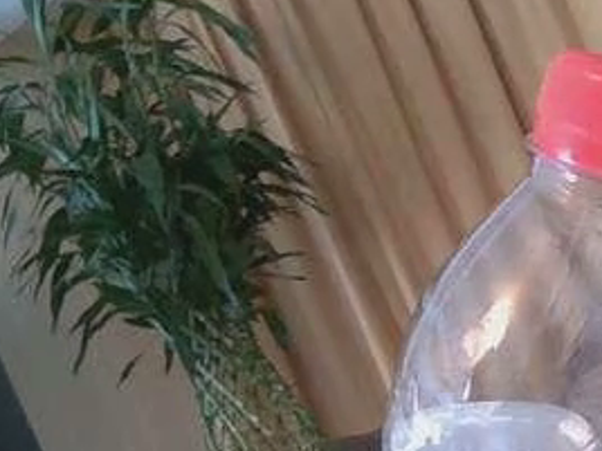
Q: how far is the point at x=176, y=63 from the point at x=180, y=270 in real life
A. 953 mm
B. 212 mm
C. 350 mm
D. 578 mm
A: D. 578 mm
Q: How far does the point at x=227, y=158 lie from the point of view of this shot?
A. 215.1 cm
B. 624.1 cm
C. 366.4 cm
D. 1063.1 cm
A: A. 215.1 cm
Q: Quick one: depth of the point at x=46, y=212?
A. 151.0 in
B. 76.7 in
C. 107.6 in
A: C. 107.6 in
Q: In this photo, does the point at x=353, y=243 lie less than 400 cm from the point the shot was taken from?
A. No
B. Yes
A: B. Yes
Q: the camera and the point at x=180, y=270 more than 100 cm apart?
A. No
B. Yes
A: B. Yes
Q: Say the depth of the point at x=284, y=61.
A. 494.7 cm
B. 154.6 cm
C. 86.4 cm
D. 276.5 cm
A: D. 276.5 cm
